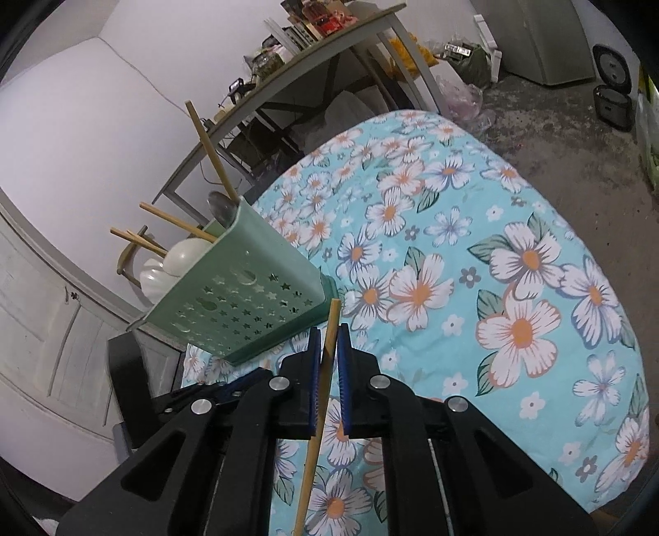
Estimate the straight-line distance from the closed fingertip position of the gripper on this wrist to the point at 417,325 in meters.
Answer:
0.10

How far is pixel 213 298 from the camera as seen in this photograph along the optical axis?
0.23m

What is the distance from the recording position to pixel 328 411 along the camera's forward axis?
200 millimetres

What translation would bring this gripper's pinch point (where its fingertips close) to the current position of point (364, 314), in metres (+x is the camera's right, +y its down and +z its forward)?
(0.035, 0.003, 0.109)

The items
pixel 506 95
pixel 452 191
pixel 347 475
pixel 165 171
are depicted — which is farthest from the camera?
pixel 165 171

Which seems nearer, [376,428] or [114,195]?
[376,428]

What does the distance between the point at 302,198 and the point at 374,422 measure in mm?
430

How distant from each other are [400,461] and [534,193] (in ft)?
0.89

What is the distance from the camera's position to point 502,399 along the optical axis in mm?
124

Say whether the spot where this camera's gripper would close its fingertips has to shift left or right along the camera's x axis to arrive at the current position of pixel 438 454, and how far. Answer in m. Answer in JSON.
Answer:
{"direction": "right", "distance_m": 0.035}

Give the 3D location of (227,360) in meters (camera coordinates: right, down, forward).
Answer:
(-0.138, 0.123, 0.319)

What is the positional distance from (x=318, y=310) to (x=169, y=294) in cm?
15.5

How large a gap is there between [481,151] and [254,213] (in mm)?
288

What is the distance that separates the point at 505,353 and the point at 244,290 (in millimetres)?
225

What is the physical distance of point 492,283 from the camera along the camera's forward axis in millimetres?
172

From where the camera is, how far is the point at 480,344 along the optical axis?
0.15 m

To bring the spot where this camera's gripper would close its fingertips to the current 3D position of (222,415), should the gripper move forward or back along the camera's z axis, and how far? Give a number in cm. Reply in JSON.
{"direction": "back", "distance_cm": 5.8}

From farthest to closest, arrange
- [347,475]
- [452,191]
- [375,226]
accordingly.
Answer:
[375,226] > [452,191] > [347,475]

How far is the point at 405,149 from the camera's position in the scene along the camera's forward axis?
340 millimetres

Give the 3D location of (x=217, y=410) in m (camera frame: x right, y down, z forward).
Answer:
(-0.037, 0.046, 0.070)

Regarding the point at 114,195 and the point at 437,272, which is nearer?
the point at 437,272

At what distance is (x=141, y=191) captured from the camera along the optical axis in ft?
4.32

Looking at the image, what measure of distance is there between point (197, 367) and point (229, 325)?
0.17 meters

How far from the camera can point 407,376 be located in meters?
0.18

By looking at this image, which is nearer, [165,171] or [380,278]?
[380,278]

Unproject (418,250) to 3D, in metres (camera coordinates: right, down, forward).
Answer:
(0.090, -0.021, 0.235)

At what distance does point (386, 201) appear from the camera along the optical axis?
29.8cm
